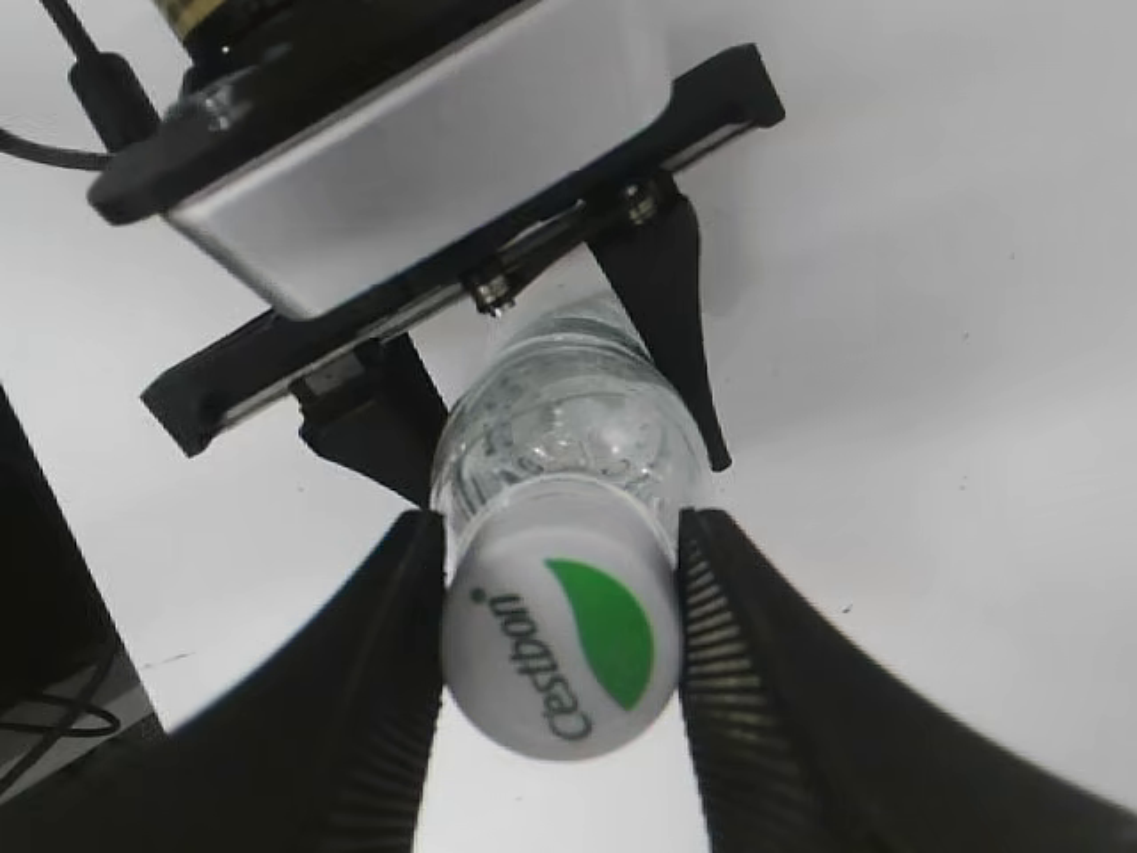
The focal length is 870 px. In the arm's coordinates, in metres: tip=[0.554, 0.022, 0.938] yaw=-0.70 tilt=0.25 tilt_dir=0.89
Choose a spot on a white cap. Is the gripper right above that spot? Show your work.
White cap: at (562, 651)
Going straight down, the gripper lands at: (564, 576)
Error right in the picture ≈ 0.000 m
Error up in the picture ≈ -0.003 m
Picture right, in the arm's axes = (cos(yaw), sin(yaw)) = (cos(-0.70), sin(-0.70)) = (0.765, -0.644)
Picture up, in the arm's axes = (-sin(yaw), cos(yaw)) = (0.644, 0.765)
Move = error right · picture right + error up · picture up = 0.000 · (0.765, -0.644) + (-0.003) · (0.644, 0.765) = (-0.002, -0.002) m
Goal = tip + move = (0.554, 0.022) + (-0.002, -0.002) = (0.552, 0.020) m
Distance to move = √((-0.002)² + (-0.002)²) = 0.003 m
Lined up (within 0.02 m)? 0.003 < 0.02, so yes
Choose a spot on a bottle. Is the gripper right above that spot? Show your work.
Bottle: at (555, 427)
Going straight down, the gripper lands at: (564, 576)
Error right in the picture ≈ -0.001 m
Error up in the picture ≈ 0.012 m
Picture right, in the arm's axes = (cos(yaw), sin(yaw)) = (cos(-0.70), sin(-0.70)) = (0.765, -0.644)
Picture up, in the arm's axes = (-sin(yaw), cos(yaw)) = (0.644, 0.765)
Move = error right · picture right + error up · picture up = -0.001 · (0.765, -0.644) + 0.012 · (0.644, 0.765) = (0.007, 0.010) m
Goal = tip + move = (0.554, 0.022) + (0.007, 0.010) = (0.561, 0.032) m
Distance to move = √(0.007² + 0.010²) = 0.012 m
Lined up (within 0.02 m)? 0.012 < 0.02, so yes
